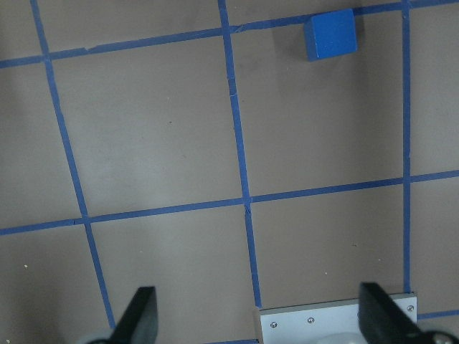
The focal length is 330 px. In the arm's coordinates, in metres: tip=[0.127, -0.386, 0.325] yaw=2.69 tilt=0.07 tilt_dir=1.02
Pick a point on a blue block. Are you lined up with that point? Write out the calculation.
Blue block: at (330, 36)
Going straight down, the gripper lands at: (240, 171)
Gap right in the image: about 0.110 m
Gap up in the image: about 0.172 m
Image right, in the arm's axes = (cos(yaw), sin(yaw)) = (cos(2.69), sin(2.69)) = (-0.900, 0.436)
Image up, in the arm's axes = (-sin(yaw), cos(yaw)) = (-0.436, -0.900)
Move = gap right * image right + gap up * image up = 0.110 * (-0.900, 0.436) + 0.172 * (-0.436, -0.900) = (-0.174, -0.107) m
Goal = tip + move = (0.127, -0.386) + (-0.174, -0.107) = (-0.047, -0.493) m
Length of the move = sqrt((-0.174)^2 + (-0.107)^2) = 0.204 m
Lined up (within 0.02 m)? 0.204 >= 0.02, so no
